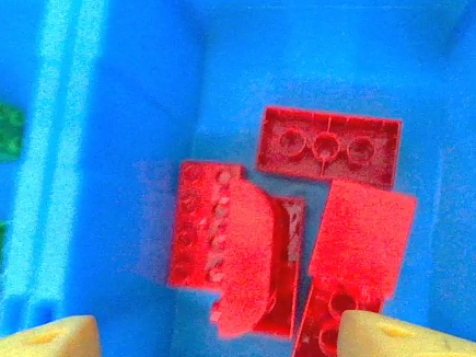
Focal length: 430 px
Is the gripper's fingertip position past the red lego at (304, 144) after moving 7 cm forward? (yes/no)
no

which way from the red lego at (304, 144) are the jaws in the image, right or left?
left

